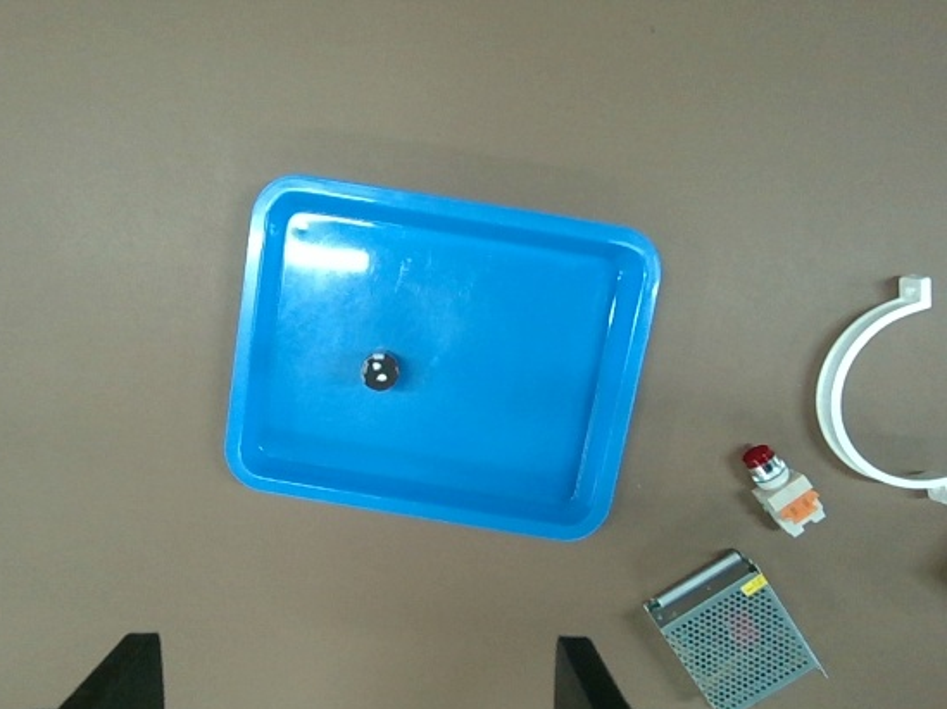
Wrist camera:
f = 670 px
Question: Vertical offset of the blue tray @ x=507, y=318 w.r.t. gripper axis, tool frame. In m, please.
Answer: Up by 0.114 m

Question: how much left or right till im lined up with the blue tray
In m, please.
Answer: Right by 0.102 m

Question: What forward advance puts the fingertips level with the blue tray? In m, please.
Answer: Approximately 0.423 m

